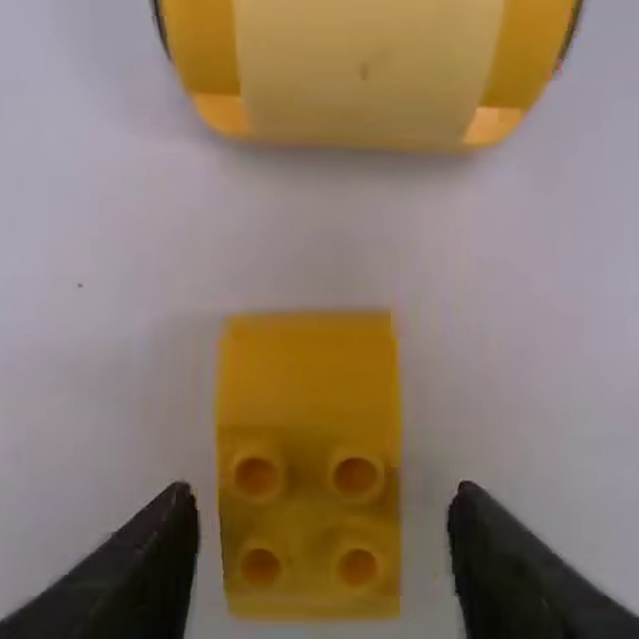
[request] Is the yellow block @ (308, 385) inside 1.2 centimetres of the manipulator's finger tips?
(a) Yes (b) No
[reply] (b) No
